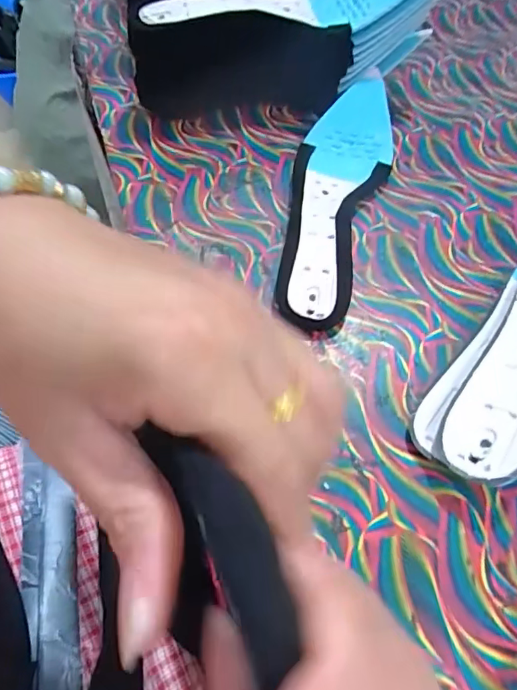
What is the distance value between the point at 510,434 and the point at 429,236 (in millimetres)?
171

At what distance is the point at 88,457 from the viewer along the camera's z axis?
12.9cm

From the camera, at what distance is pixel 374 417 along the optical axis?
30.2 cm

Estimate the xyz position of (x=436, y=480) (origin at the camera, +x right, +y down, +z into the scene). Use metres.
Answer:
(0.100, 0.076, 0.281)

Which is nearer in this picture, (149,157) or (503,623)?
(503,623)

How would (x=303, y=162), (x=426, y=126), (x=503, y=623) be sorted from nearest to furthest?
(x=503, y=623), (x=303, y=162), (x=426, y=126)

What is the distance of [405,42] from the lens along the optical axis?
0.433 metres

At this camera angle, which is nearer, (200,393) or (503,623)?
(200,393)

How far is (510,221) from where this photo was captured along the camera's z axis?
15.33 inches

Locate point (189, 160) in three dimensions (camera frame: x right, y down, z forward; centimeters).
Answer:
(-5.7, -15.4, 41.9)

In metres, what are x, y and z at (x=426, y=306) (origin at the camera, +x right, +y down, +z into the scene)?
(0.115, -0.027, 0.344)

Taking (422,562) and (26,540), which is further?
(26,540)

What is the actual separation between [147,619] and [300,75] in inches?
17.95

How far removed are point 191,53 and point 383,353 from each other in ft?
1.063

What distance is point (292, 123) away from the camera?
452mm

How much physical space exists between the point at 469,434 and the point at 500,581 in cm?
7.5

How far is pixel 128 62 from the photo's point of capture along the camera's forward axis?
0.512 metres

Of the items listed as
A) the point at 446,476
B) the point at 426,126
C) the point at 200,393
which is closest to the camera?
the point at 200,393

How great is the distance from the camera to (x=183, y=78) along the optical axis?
491 mm

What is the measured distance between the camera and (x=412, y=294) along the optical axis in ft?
1.144

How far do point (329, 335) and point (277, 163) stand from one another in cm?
17.2

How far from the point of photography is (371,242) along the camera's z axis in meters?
0.377

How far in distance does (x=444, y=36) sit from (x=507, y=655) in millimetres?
577
